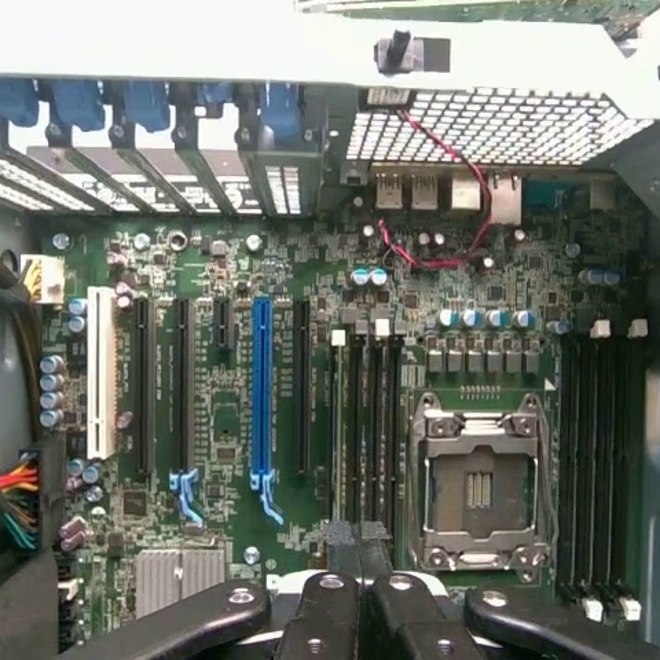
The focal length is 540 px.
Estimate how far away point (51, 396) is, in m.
0.273
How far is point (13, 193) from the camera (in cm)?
23.5
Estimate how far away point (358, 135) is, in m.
0.216
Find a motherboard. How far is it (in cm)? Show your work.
Pixel: (260, 381)
Edges: (45, 430), (561, 381)
Span in pixels = sqrt((561 - 45)**2 + (430 - 381)**2) = 518 px
Actual span ~ 27.5 cm
Distance from the camera = focal length * actual span / span in pixels = 540 * 27.5 / 518 = 28.7 cm
